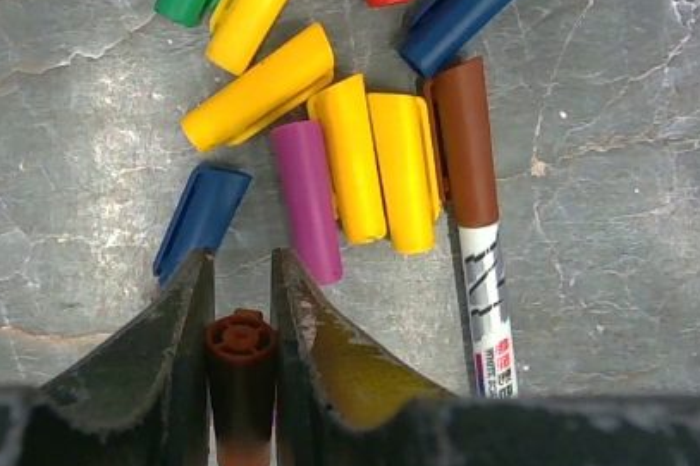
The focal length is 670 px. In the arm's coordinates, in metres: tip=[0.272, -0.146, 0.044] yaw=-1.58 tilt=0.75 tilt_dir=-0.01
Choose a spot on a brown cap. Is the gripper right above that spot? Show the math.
Brown cap: at (458, 88)
Where the gripper would land: (242, 264)
Error right in the image ≈ 0.053 m
Error up in the image ≈ 0.038 m
Image right, in the arm's axes = (cos(yaw), sin(yaw)) = (cos(-1.58), sin(-1.58)) = (-0.009, -1.000)
Image up, in the arm's axes = (-sin(yaw), cos(yaw)) = (1.000, -0.009)
Move = error right × image right + error up × image up = 0.053 × (-0.009, -1.000) + 0.038 × (1.000, -0.009) = (0.038, -0.053) m
Goal = tip + move = (0.272, -0.146) + (0.038, -0.053) = (0.310, -0.199) m
Distance to move = √(0.038² + (-0.053)²) = 0.065 m
Lined up (within 0.02 m)? 0.065 ≥ 0.02, so no
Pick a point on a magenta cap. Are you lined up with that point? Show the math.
Magenta cap: at (298, 143)
Where the gripper would land: (242, 264)
Error right in the image ≈ 0.014 m
Error up in the image ≈ 0.025 m
Image right, in the arm's axes = (cos(yaw), sin(yaw)) = (cos(-1.58), sin(-1.58)) = (-0.009, -1.000)
Image up, in the arm's axes = (-sin(yaw), cos(yaw)) = (1.000, -0.009)
Move = error right × image right + error up × image up = 0.014 × (-0.009, -1.000) + 0.025 × (1.000, -0.009) = (0.025, -0.014) m
Goal = tip + move = (0.272, -0.146) + (0.025, -0.014) = (0.297, -0.160) m
Distance to move = √(0.025² + (-0.014)²) = 0.029 m
Lined up (within 0.02 m)? 0.029 ≥ 0.02, so no
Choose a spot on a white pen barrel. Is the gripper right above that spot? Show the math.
White pen barrel: at (480, 257)
Where the gripper would land: (242, 264)
Error right in the image ≈ 0.061 m
Error up in the image ≈ -0.004 m
Image right, in the arm's axes = (cos(yaw), sin(yaw)) = (cos(-1.58), sin(-1.58)) = (-0.009, -1.000)
Image up, in the arm's axes = (-sin(yaw), cos(yaw)) = (1.000, -0.009)
Move = error right × image right + error up × image up = 0.061 × (-0.009, -1.000) + (-0.004) × (1.000, -0.009) = (-0.005, -0.061) m
Goal = tip + move = (0.272, -0.146) + (-0.005, -0.061) = (0.267, -0.207) m
Distance to move = √((-0.005)² + (-0.061)²) = 0.061 m
Lined up (within 0.02 m)? 0.061 ≥ 0.02, so no
